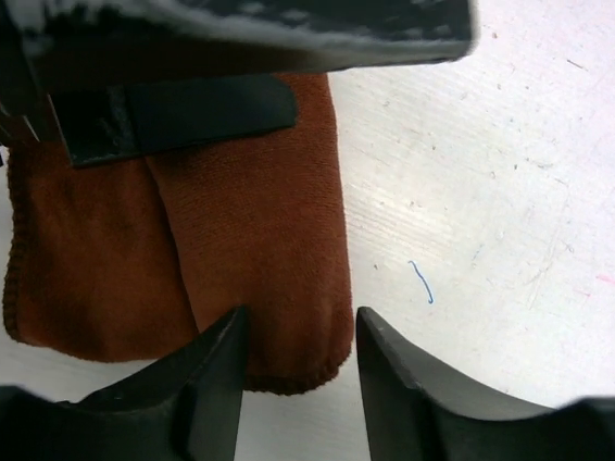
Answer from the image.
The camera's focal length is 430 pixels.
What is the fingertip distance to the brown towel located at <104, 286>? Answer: Approximately 8.0 cm
